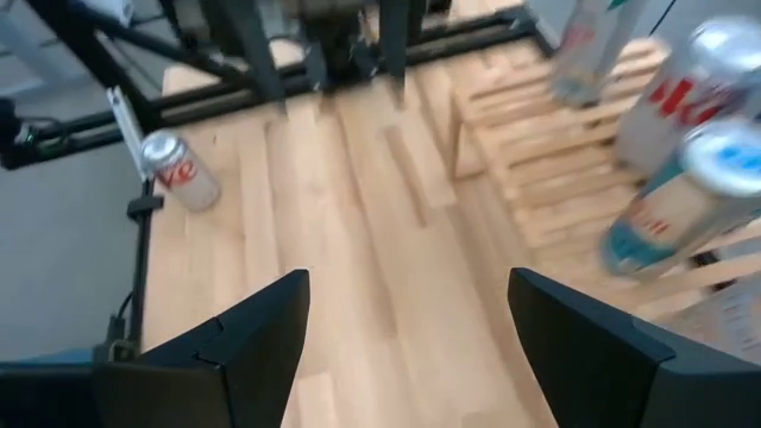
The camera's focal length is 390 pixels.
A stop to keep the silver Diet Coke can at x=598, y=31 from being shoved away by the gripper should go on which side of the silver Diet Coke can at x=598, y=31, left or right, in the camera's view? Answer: right
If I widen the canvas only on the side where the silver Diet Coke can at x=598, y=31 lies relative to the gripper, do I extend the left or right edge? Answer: right
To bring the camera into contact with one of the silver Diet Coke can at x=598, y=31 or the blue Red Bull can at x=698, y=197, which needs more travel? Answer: the silver Diet Coke can
